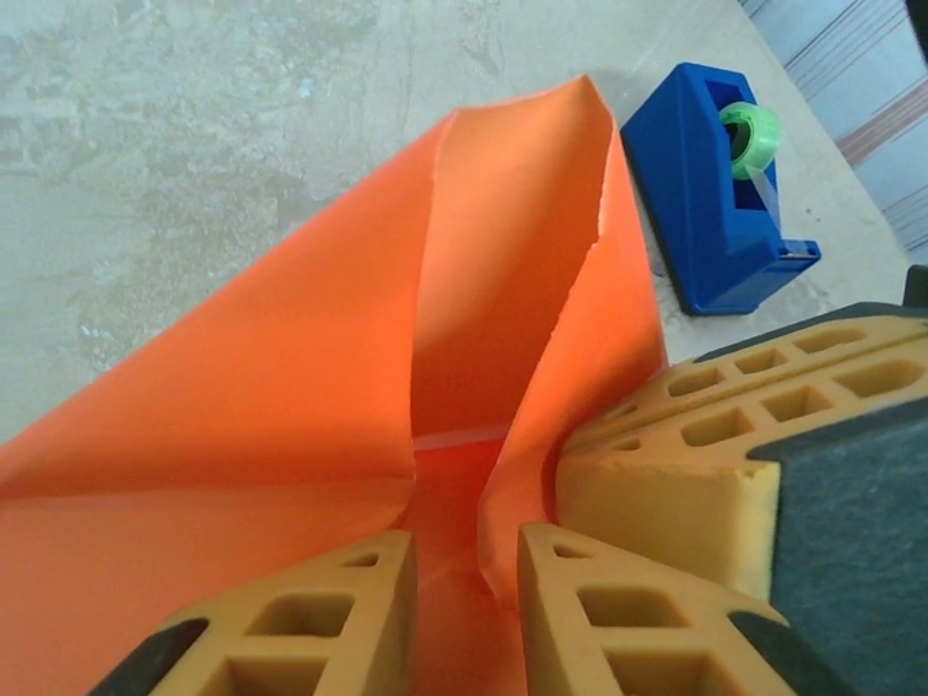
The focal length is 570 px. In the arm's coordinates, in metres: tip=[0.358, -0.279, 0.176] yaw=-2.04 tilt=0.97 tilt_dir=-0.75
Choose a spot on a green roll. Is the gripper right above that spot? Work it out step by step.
Green roll: pixel (751, 126)
Spot straight below the gripper: (311, 591)
Error right in the picture ~ 0.217 m
Error up in the picture ~ 0.260 m
Picture right, in the arm's axes = (cos(yaw), sin(yaw)) = (cos(-2.04), sin(-2.04)) = (-0.452, -0.892)
Picture up, in the arm's axes = (-sin(yaw), cos(yaw)) = (0.892, -0.452)
Move = error right * picture right + error up * picture up = 0.217 * (-0.452, -0.892) + 0.260 * (0.892, -0.452) = (0.134, -0.311) m
Goal = tip + move = (0.358, -0.279) + (0.134, -0.311) = (0.492, -0.590) m
Distance to move = sqrt(0.134**2 + (-0.311)**2) = 0.339 m
Lined up (within 0.02 m)? 0.339 >= 0.02, so no
